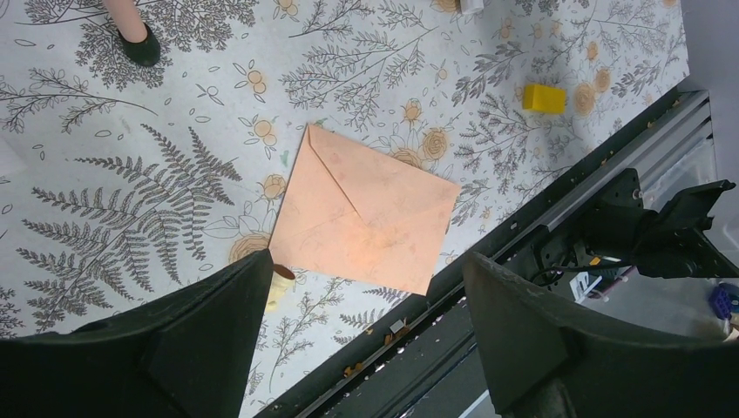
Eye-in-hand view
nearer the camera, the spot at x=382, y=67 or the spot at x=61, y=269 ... The spot at x=61, y=269
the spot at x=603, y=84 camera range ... 18 inches
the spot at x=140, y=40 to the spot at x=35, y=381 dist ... 9 inches
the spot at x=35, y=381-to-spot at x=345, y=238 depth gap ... 11 inches
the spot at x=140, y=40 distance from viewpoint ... 8 inches
